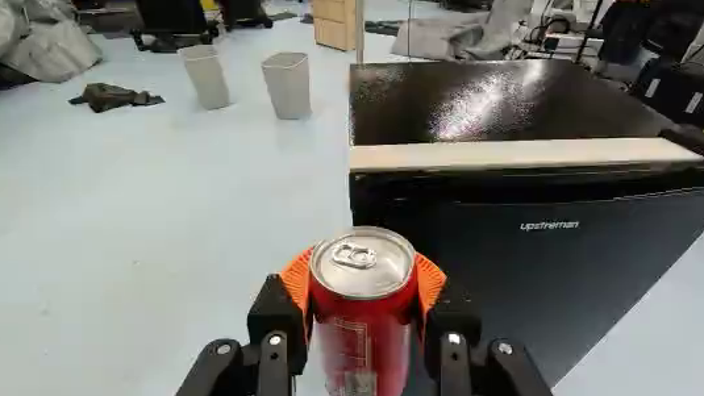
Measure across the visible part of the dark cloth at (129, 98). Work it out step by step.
Actual size ≈ 72.1 cm
Opposite edges: (75, 98), (161, 98)
Size in the image = 161 - 75 = 86 px
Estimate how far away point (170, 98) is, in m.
2.576
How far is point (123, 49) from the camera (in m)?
3.727
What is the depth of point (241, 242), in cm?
135.9
